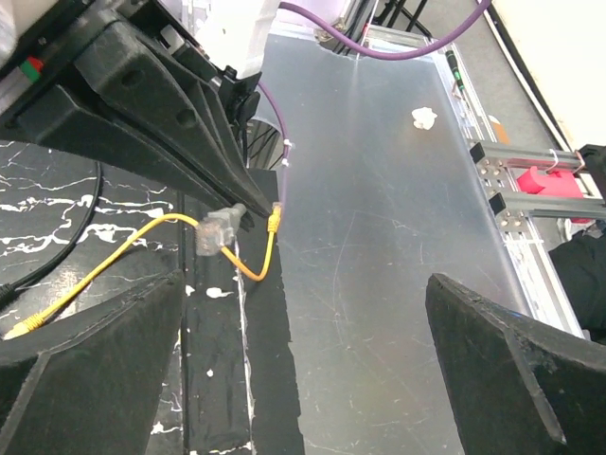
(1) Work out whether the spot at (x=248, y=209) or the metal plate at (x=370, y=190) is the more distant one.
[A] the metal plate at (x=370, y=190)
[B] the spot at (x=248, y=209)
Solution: A
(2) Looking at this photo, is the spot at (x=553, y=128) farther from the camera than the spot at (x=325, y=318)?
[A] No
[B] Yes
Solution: B
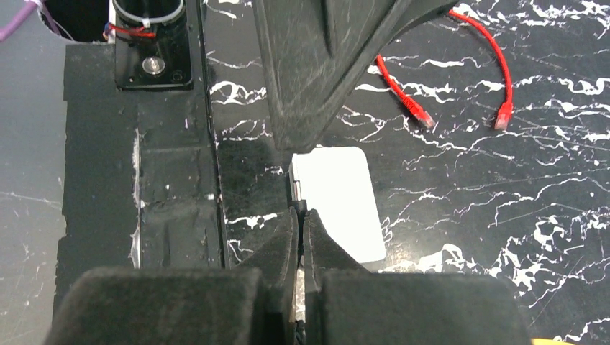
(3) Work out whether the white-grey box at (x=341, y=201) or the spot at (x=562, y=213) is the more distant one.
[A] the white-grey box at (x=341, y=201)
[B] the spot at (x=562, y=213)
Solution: B
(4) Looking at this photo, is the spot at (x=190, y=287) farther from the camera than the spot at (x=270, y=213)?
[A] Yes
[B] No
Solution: B
